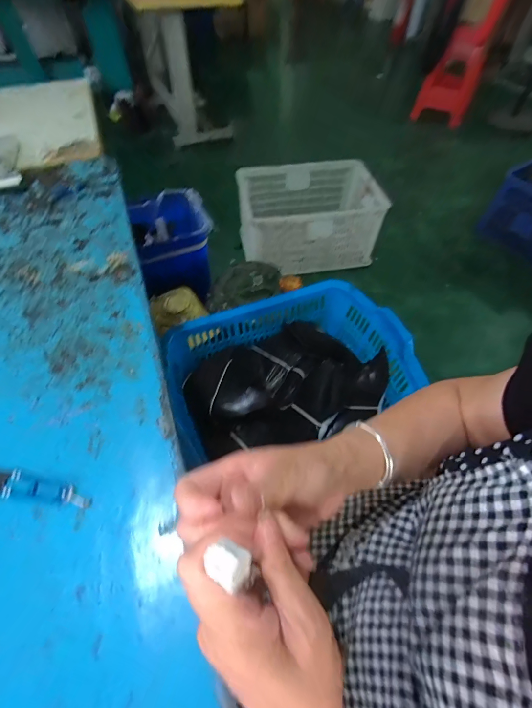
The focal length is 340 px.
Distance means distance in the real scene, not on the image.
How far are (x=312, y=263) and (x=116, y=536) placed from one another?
1.54m

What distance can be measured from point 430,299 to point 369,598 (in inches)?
62.86

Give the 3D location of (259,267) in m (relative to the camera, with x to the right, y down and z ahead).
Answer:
(-0.021, -0.291, 1.125)

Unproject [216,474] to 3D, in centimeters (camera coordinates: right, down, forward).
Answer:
(-3.4, 8.3, 23.0)

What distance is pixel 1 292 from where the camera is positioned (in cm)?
49.7

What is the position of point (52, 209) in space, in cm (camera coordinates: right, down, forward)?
(-39.3, -26.7, 61.7)

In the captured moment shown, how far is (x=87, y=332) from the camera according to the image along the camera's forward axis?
45.7cm

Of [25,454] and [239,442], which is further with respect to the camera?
[239,442]

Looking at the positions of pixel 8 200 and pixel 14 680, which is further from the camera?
pixel 8 200

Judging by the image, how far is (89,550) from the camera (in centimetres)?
31.4

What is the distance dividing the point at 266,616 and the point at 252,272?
1.02 metres

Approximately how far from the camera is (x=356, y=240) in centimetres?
163.2

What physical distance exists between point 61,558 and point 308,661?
260mm

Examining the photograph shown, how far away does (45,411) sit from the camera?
0.39 meters

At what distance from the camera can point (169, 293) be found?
1.05 meters

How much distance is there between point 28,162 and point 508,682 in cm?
101.5

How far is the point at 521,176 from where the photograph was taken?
206.1 centimetres

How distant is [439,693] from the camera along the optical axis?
0.605 feet

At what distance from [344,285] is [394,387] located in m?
0.28

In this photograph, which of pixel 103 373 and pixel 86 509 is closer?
pixel 86 509

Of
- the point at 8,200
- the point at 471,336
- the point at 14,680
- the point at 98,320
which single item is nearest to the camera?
the point at 14,680

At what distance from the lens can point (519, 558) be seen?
17.5cm

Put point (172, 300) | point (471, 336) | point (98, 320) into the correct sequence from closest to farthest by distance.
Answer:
point (98, 320)
point (172, 300)
point (471, 336)
